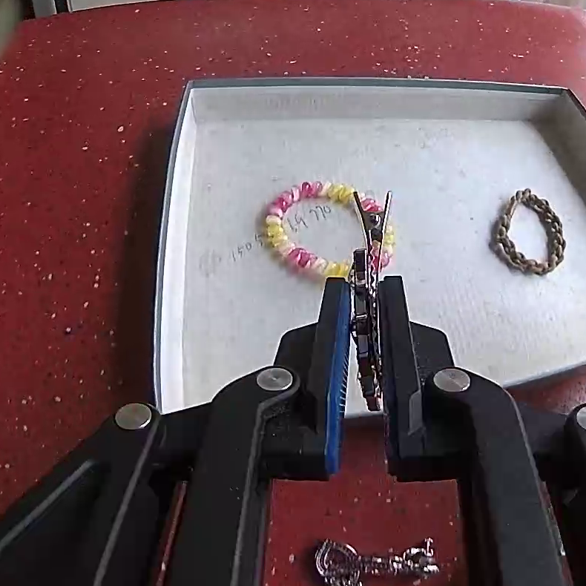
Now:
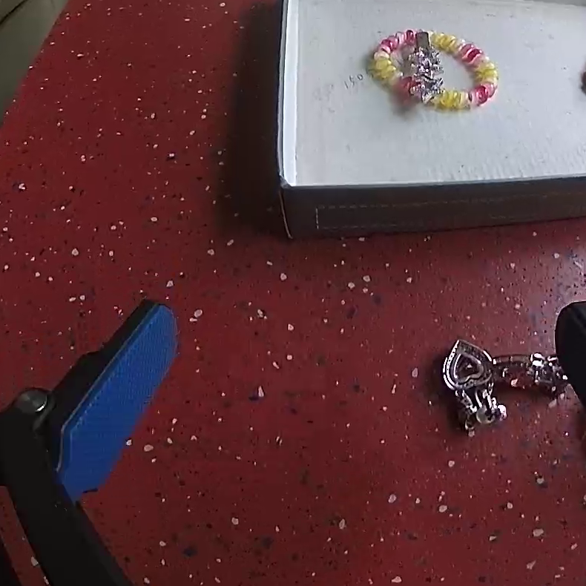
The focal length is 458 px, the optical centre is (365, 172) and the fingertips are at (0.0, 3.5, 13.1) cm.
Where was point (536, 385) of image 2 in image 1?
[399, 574]
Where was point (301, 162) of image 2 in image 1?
[185, 359]
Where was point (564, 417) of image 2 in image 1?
out of view
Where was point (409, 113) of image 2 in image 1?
[297, 291]
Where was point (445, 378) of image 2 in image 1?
[317, 566]
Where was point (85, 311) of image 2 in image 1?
[11, 479]
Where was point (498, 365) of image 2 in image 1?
[363, 560]
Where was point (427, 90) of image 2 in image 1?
[317, 264]
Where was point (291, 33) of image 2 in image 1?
[180, 191]
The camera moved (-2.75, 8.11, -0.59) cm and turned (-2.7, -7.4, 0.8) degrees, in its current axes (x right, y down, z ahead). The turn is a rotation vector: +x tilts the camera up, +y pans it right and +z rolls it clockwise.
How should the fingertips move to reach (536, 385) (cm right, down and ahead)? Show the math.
In image 1: (399, 574)
Lens distortion: too large to triangulate
Depth by eye ≈ 14.6 cm
Right of the camera ≈ 6.2 cm
Down from the camera ≈ 7.8 cm
Offset = (right, down, depth) - fingertips = (6.2, 7.8, 14.6) - (0.0, 3.5, 13.1) = (6.2, 4.3, 1.5) cm
Is that point where the fingertips would close? no
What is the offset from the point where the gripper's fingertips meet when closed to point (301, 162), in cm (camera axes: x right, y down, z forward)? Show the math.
In image 1: (185, 359)
Lens distortion: too large to triangulate
Depth by eye ≈ 21.1 cm
Right of the camera = (x - centre x) × depth / focal length = (301 - 365) × 21.1 / 458 = -2.9 cm
Down from the camera = (y - centre y) × depth / focal length = (162 - 172) × 21.1 / 458 = -0.5 cm
Offset = (right, down, depth) - fingertips = (-2.9, -0.5, 21.1) - (0.0, 3.5, 13.1) = (-2.9, -4.0, 8.0) cm
Is that point where the fingertips would close? no
